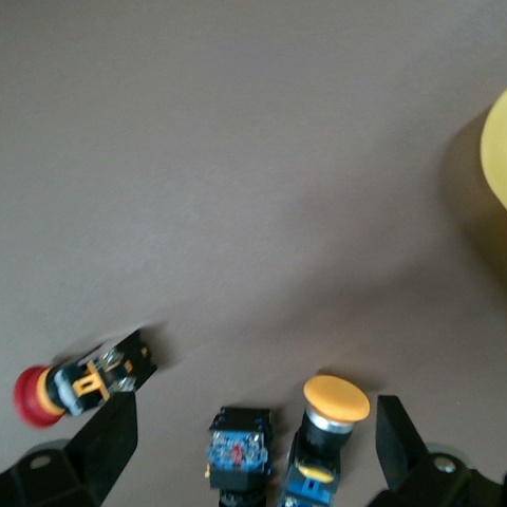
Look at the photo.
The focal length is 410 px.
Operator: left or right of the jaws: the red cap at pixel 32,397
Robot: left
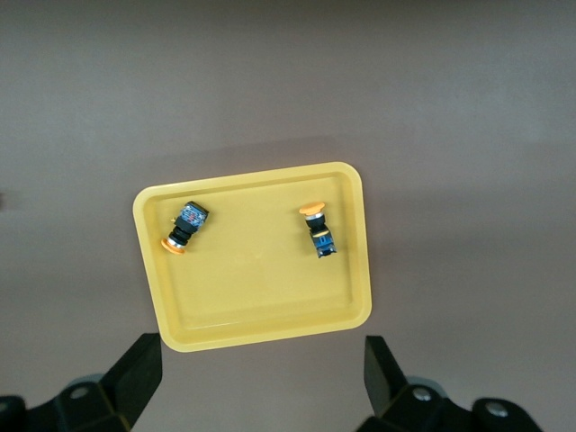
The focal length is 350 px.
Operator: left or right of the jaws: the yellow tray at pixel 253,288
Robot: left
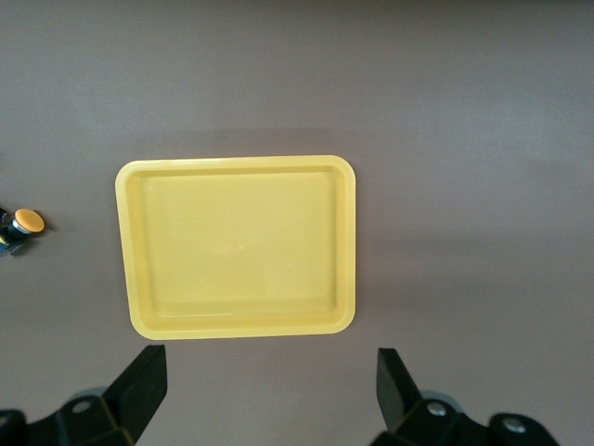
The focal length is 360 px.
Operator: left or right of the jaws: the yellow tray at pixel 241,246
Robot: left
